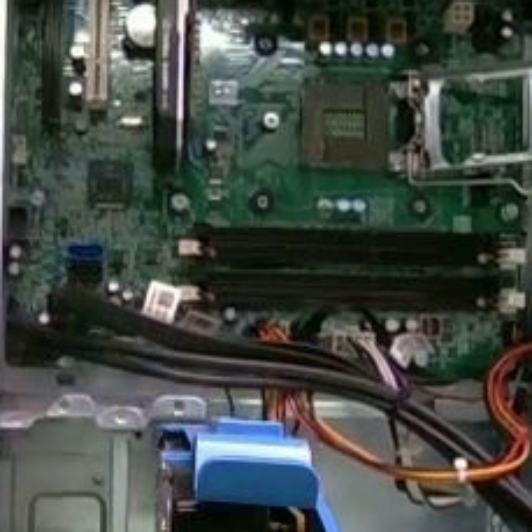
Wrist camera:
Tell me the width of the processor chip at (x=347, y=114) in the real world.
Answer:
41 millimeters
what is distance of the green motherboard to the camera
Answer:
432 millimeters
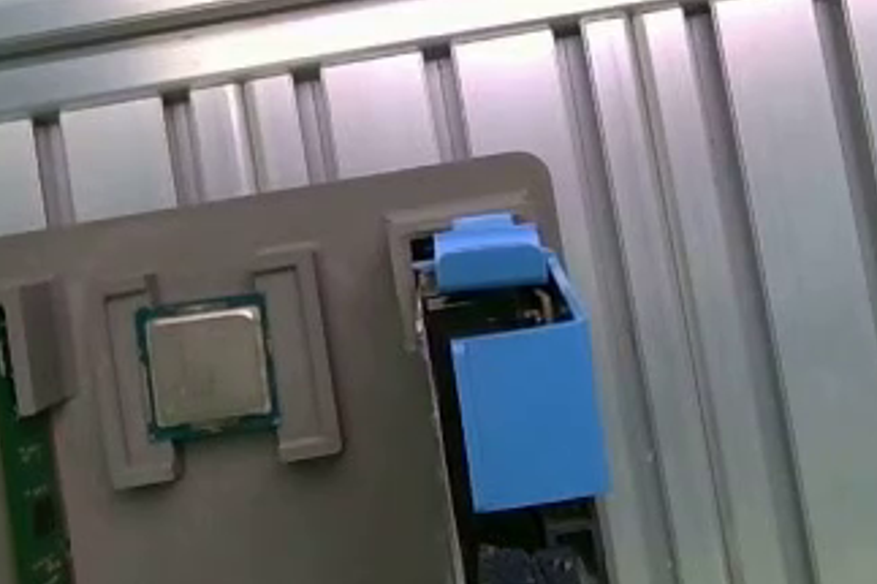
what is distance of the processor chip to the camera
Answer:
295 millimeters
